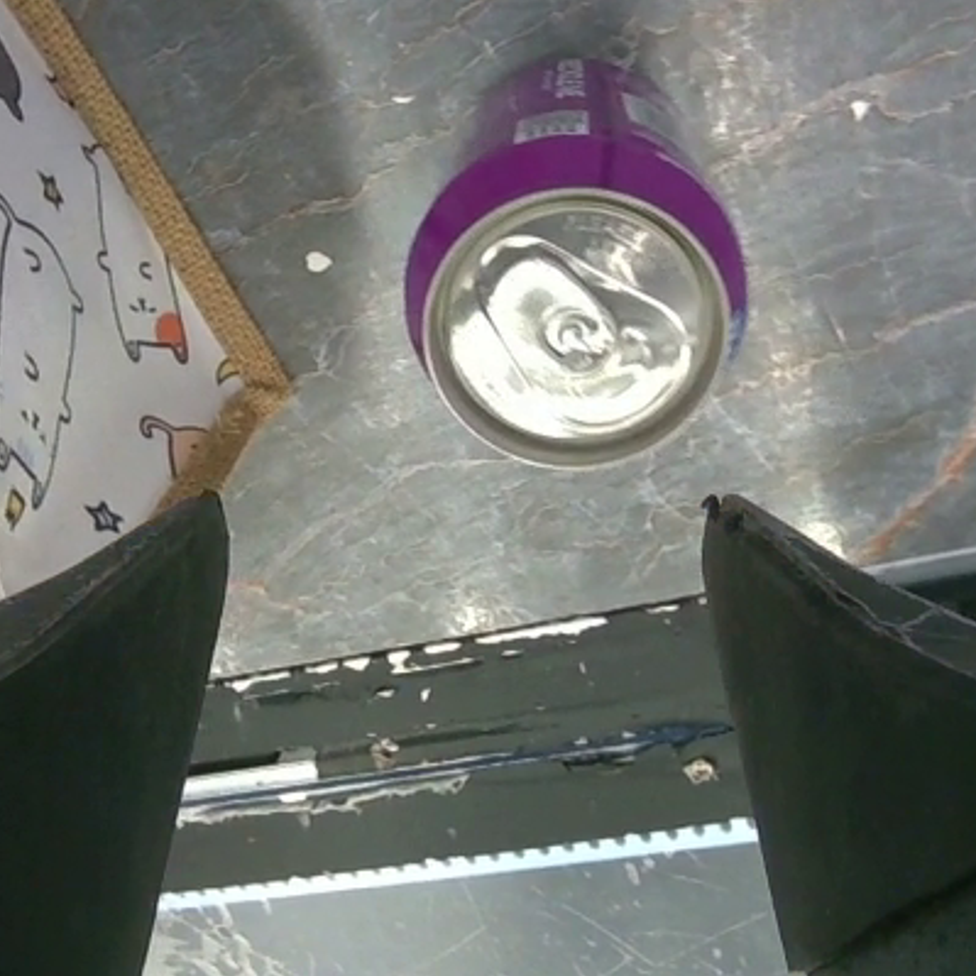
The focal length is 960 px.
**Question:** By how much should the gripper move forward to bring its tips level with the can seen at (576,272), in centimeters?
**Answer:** Around 4.3 cm.

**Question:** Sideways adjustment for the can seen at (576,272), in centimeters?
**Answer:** Right by 2.0 cm.

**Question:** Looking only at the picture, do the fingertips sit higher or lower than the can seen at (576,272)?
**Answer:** Lower.

